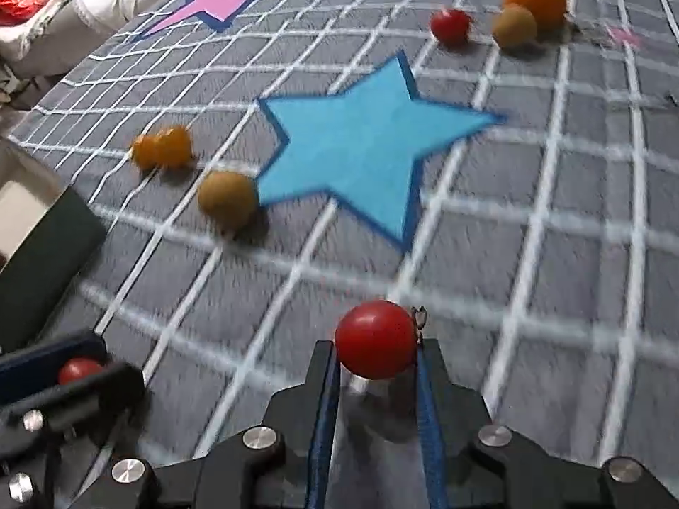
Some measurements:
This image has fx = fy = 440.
Question: Sweeping your gaze down the frame from its upper edge, which would you notice first, the pink star @ (216, 2) or the blue star @ (358, 146)?
Answer: the pink star

Question: Suppose you tipped the photo onto its side so its top edge faced right. Which of the pink star @ (216, 2) or the blue star @ (358, 146) would sit nearer the left edge?
Answer: the blue star

Question: If this image were projected onto a thin screen and watched from behind the screen, would the blue star @ (358, 146) appear to the left or right of the pink star @ (216, 2)?
Answer: left

Question: If a robot told to pick up whichever of the pink star @ (216, 2) or the blue star @ (358, 146) is on the left grabbed the wrong one, which did it grab?
Answer: the blue star

Question: If the only one of the red tomato @ (374, 338) and the pink star @ (216, 2) left unmoved is the one nearest the lens, is the red tomato @ (374, 338) left unmoved?
Answer: yes

Question: If the red tomato @ (374, 338) is ranked as more distant from the camera than the pink star @ (216, 2), is that ranking correct or wrong?
Answer: wrong

